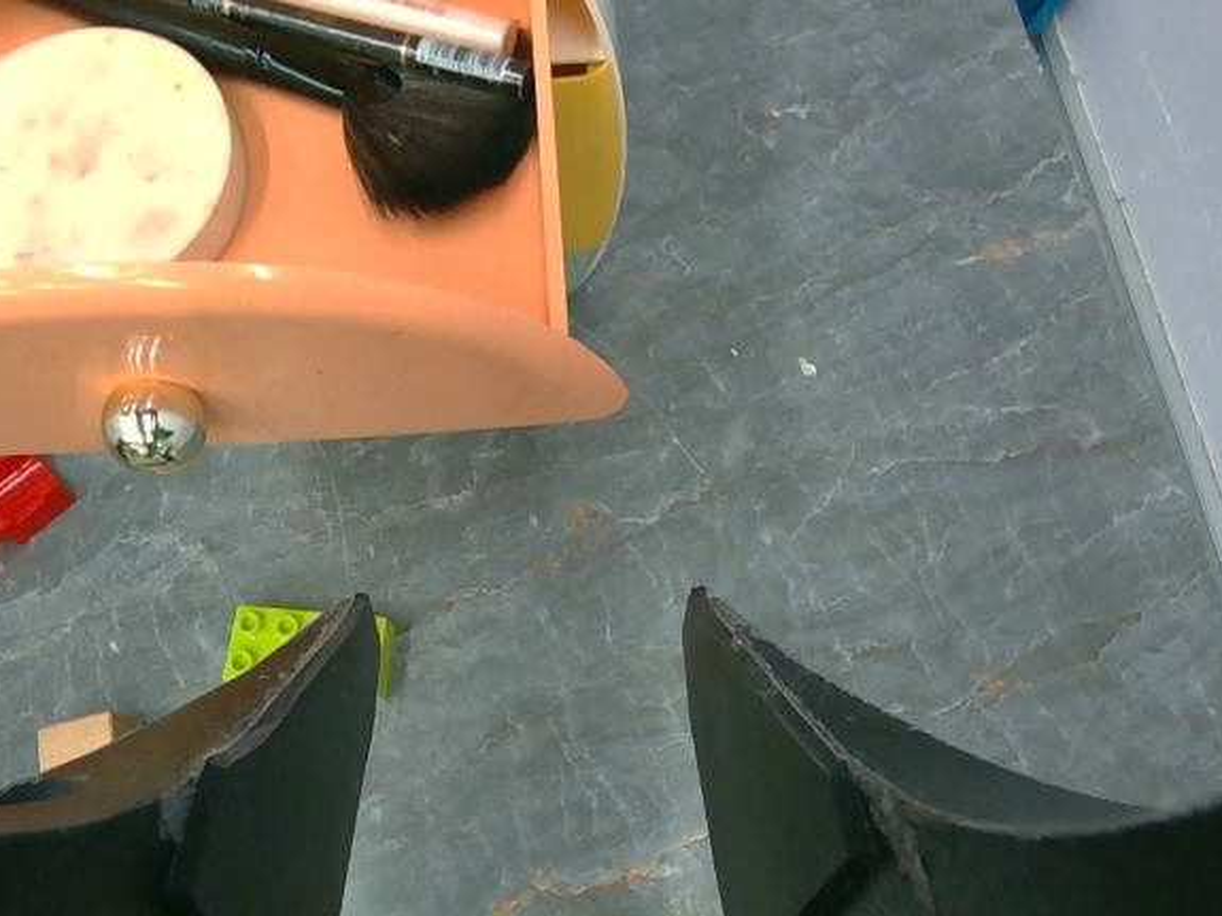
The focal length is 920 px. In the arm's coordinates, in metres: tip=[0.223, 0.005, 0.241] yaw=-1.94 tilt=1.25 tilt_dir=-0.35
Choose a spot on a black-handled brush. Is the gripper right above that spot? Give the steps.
Black-handled brush: pixel (440, 128)
Going straight down, the gripper lands at: (581, 761)
Gap right in the image ≈ -0.027 m
Gap up in the image ≈ 0.142 m
Image right, in the arm's axes = (cos(yaw), sin(yaw)) = (cos(-1.94), sin(-1.94)) = (-0.361, -0.933)
Image up, in the arm's axes = (-sin(yaw), cos(yaw)) = (0.933, -0.361)
Move = gap right * image right + gap up * image up = -0.027 * (-0.361, -0.933) + 0.142 * (0.933, -0.361) = (0.142, -0.026) m
Goal = tip + move = (0.223, 0.005) + (0.142, -0.026) = (0.365, -0.021) m
Length of the move = sqrt(0.142^2 + (-0.026)^2) = 0.144 m
Lined up (within 0.02 m)? 0.144 >= 0.02, so no
